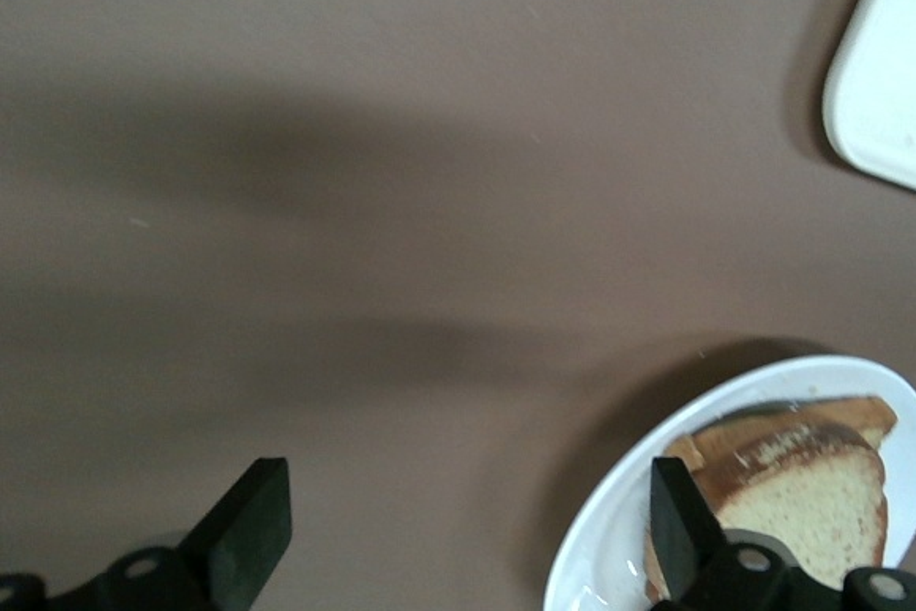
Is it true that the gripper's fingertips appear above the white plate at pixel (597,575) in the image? Yep.
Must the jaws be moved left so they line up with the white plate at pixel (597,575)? Nope
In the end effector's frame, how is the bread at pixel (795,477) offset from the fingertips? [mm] In the gripper's frame, the offset from the fingertips to the bread at pixel (795,477) is 128mm to the right, 44mm down and 84mm forward.
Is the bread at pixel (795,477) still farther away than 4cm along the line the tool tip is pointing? Yep
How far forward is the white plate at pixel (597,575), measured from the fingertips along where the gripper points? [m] Still 0.128m.
